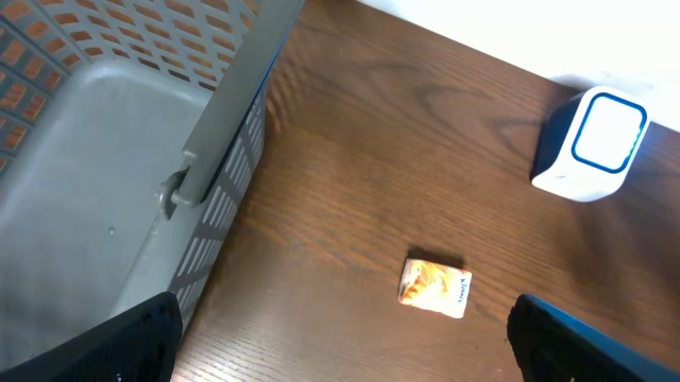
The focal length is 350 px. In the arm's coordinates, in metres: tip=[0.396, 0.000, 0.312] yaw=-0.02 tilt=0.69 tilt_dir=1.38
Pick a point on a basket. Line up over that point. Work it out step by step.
Basket: pixel (133, 131)
Spot straight below the gripper: (302, 280)
Gap right in the picture ≈ -0.201 m
Gap up in the picture ≈ 0.167 m
Picture right, in the arm's axes = (cos(yaw), sin(yaw)) = (cos(-0.02), sin(-0.02)) = (1.000, -0.020)
Picture up, in the arm's axes = (-sin(yaw), cos(yaw)) = (0.020, 1.000)
Move = gap right × picture right + gap up × picture up = -0.201 × (1.000, -0.020) + 0.167 × (0.020, 1.000) = (-0.198, 0.171) m
New position = tip + move = (0.396, 0.000) + (-0.198, 0.171) = (0.198, 0.171) m
Distance to move = √((-0.198)² + 0.171²) = 0.262 m
Lined up already (within 0.02 m)? 0.262 ≥ 0.02, so no
